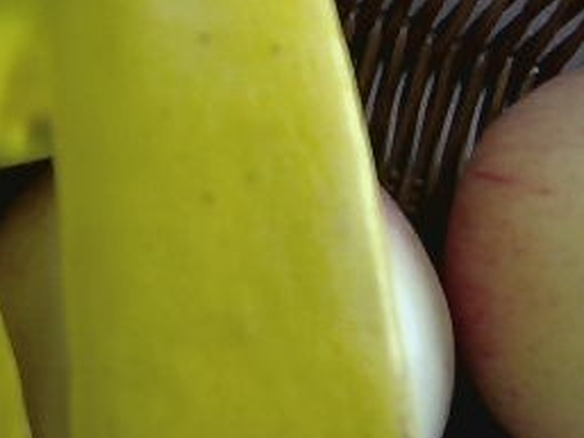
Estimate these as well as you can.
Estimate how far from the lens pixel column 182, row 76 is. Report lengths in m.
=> I'd say 0.098 meters.
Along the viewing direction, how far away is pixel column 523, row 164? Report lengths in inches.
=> Roughly 7.1 inches.
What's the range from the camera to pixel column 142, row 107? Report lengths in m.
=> I'd say 0.098 meters.
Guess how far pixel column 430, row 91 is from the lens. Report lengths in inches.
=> It's 9.0 inches away.
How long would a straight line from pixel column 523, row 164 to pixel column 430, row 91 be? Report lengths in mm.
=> Best guess: 53 millimeters.
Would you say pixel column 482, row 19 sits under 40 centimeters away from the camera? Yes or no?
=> yes
